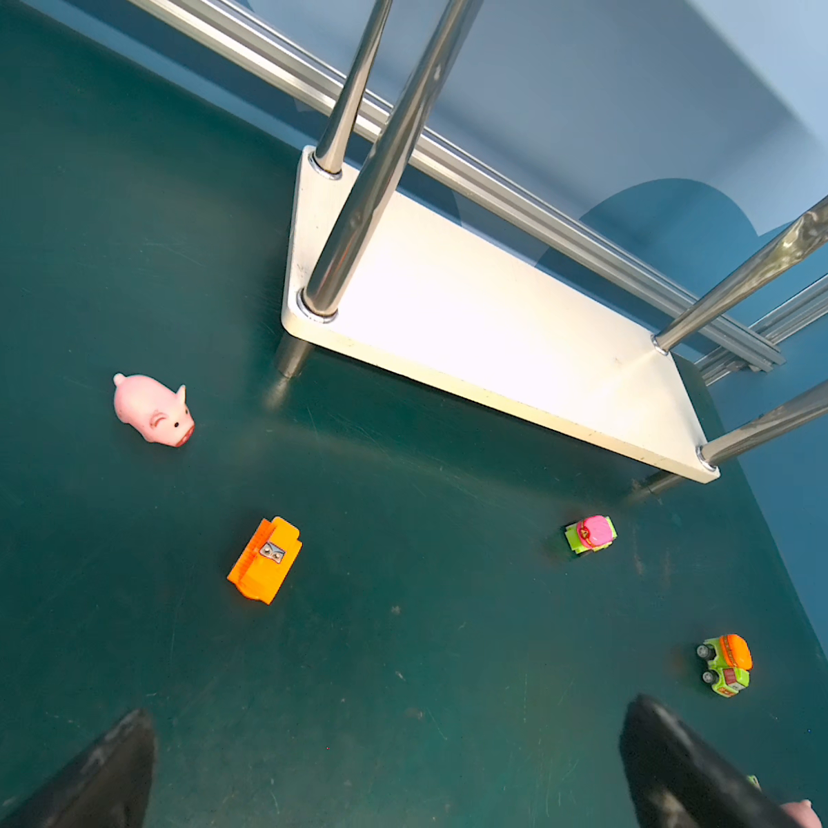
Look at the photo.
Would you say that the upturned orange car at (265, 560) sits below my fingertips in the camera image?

no

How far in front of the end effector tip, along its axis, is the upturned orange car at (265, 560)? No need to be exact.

15 cm

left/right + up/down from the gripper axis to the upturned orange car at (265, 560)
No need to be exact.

left: 7 cm, then down: 8 cm

